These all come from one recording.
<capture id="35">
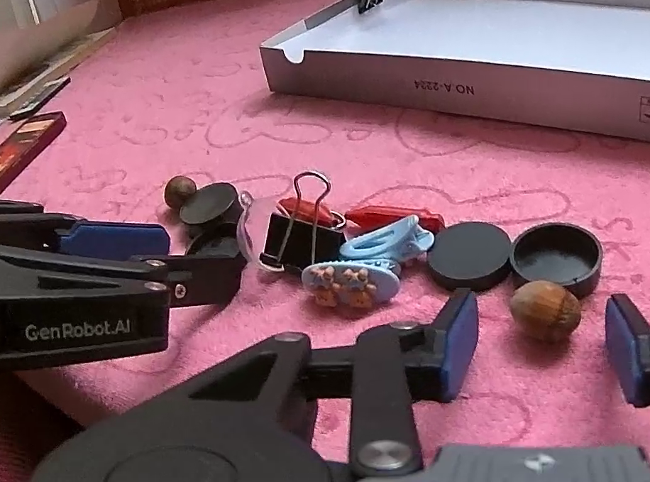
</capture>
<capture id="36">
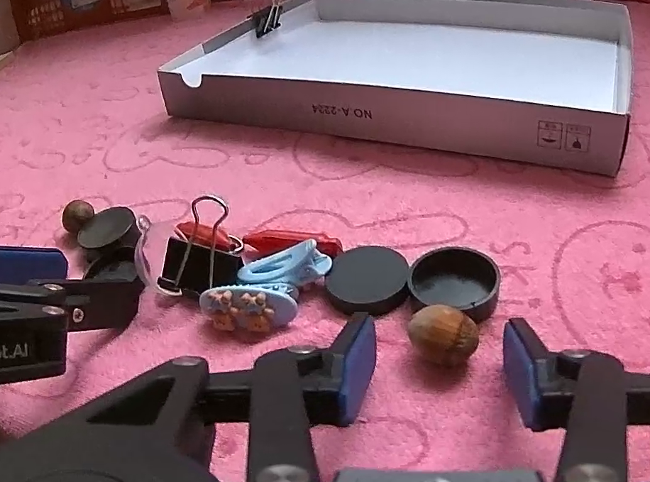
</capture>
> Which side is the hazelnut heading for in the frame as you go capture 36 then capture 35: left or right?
right
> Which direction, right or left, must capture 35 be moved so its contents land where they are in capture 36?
left
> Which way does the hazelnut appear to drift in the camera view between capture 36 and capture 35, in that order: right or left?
right
